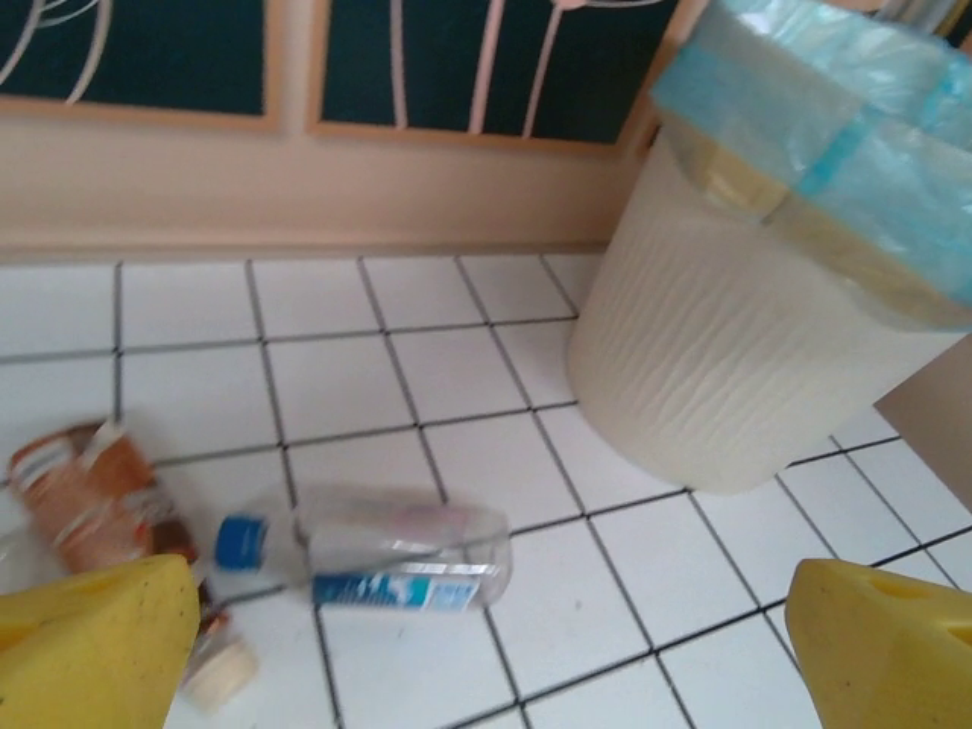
Turning the photo upside down by flipping it top to bottom, on which side would the small whitish cap @ (222, 669) appear, right or left?
Options: right | left
-> left
If this photo were rotated 180 degrees, which would then sit nearer the top edge, the small whitish cap @ (222, 669) or the crumpled brown-labelled bottle @ (91, 492)?
Options: the crumpled brown-labelled bottle | the small whitish cap
-> the small whitish cap
